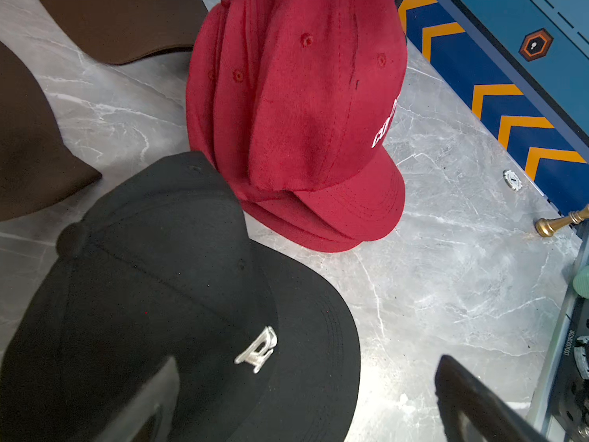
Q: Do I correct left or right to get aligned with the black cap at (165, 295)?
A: Should be left.
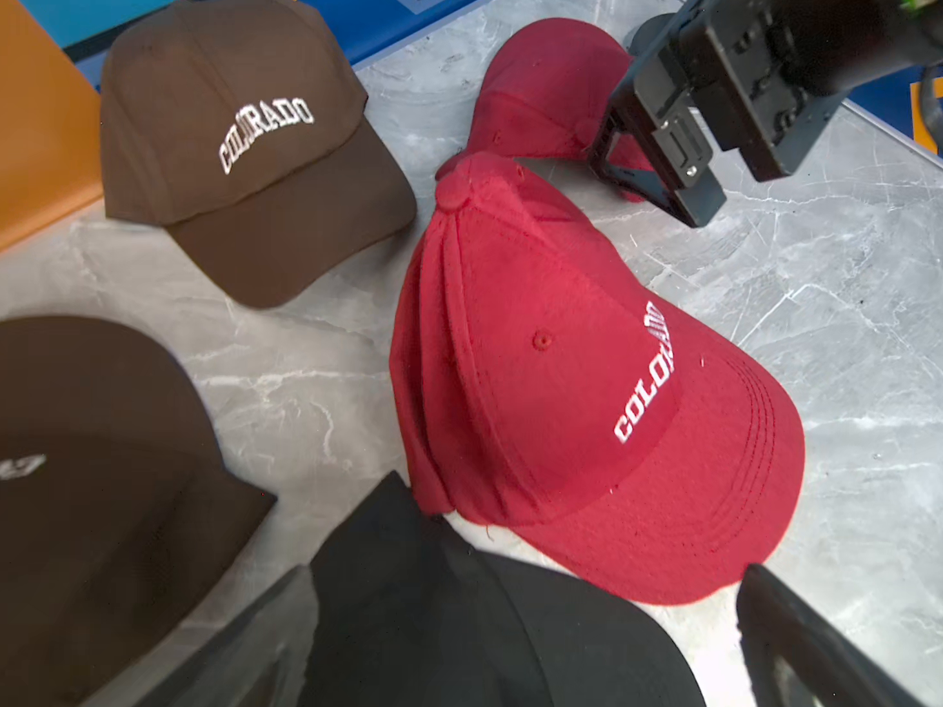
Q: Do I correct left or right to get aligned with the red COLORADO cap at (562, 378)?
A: Should be right.
